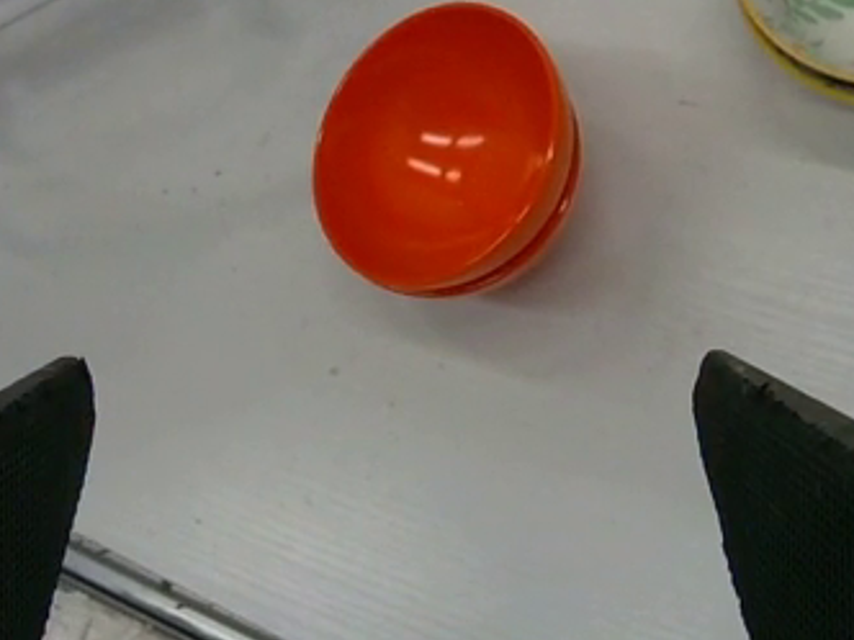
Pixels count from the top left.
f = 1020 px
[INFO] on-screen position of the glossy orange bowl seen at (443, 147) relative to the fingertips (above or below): above
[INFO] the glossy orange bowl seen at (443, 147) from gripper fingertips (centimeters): 27
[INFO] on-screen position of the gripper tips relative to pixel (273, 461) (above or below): above
